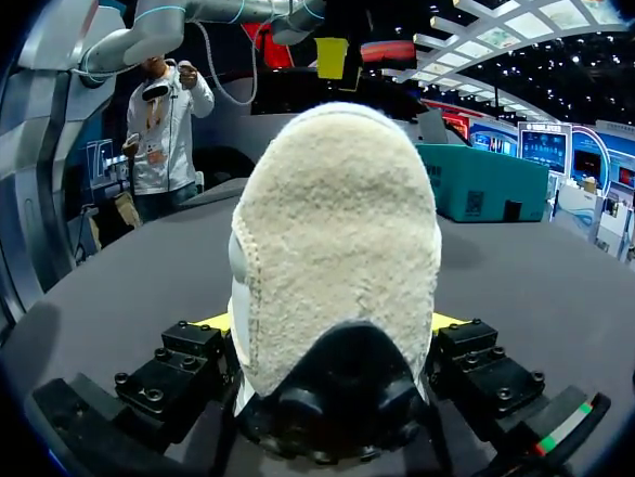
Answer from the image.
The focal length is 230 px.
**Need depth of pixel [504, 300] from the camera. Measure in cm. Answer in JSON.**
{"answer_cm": 16}

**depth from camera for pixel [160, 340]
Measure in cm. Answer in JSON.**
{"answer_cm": 13}

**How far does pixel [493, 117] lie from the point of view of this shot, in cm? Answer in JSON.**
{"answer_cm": 463}

